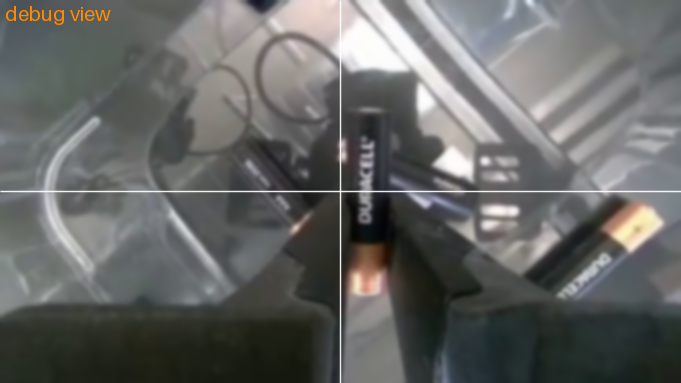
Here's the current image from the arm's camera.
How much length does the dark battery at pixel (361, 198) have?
Best guess, 43 millimetres.

